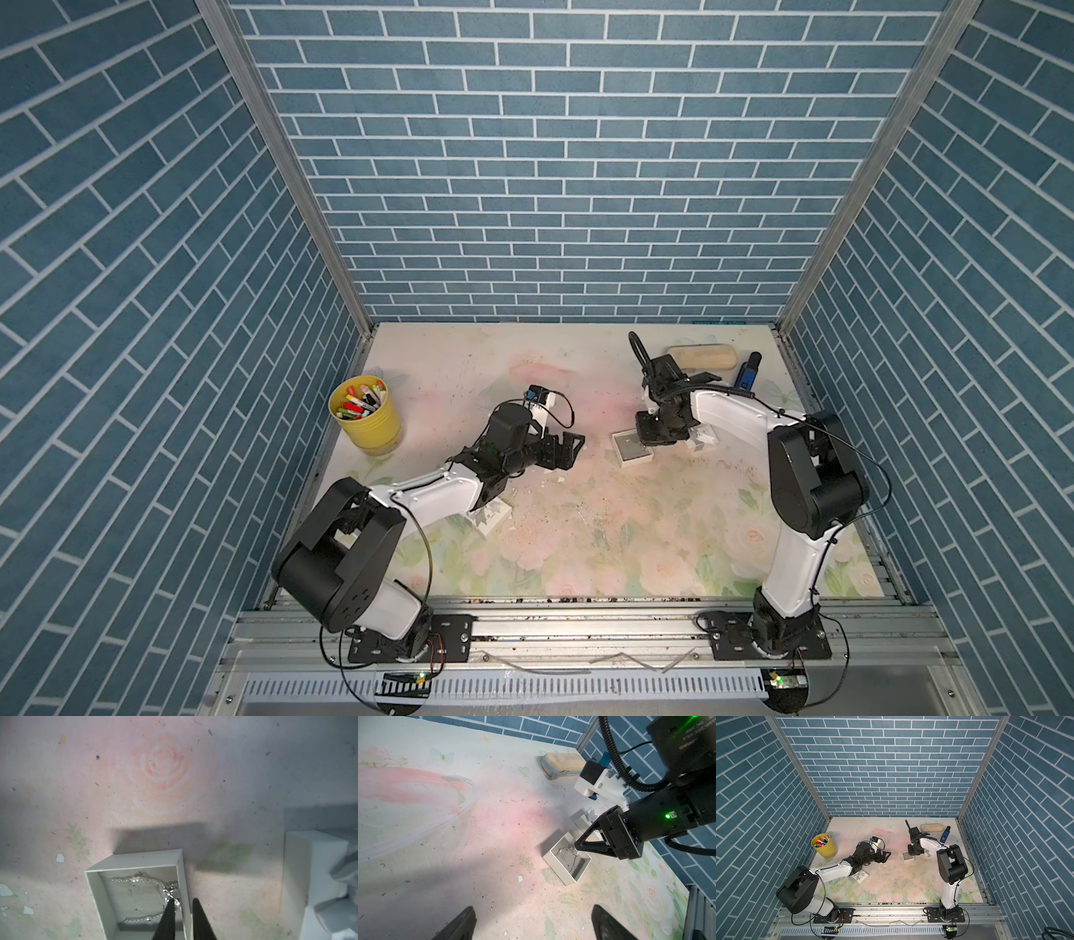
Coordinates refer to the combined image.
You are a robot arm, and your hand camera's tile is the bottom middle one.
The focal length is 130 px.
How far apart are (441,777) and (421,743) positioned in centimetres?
9.1

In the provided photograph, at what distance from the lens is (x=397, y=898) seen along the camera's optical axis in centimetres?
14.2

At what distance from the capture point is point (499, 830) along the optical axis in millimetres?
235

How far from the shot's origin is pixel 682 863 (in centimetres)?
47.7

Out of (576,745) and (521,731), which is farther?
(576,745)

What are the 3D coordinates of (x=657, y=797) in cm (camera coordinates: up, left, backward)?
(4.4, -15.3, -15.3)

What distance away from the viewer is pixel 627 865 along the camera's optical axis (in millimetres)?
359

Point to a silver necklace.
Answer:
(573,860)

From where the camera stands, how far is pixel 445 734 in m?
0.294

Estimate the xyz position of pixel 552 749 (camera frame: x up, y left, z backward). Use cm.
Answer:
(32.5, -8.0, -50.3)

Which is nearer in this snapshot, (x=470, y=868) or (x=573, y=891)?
(x=470, y=868)

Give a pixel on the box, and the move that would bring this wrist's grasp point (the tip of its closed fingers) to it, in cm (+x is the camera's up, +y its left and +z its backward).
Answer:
[559,871], offset (-1.1, -4.9, -14.0)

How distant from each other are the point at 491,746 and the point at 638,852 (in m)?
0.394

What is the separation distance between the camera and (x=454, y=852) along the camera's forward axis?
188mm

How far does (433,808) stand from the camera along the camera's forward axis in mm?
204

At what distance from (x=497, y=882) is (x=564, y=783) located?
0.352 meters

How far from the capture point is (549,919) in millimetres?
202

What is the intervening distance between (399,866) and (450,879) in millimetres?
59

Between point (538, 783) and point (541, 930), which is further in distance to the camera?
point (538, 783)
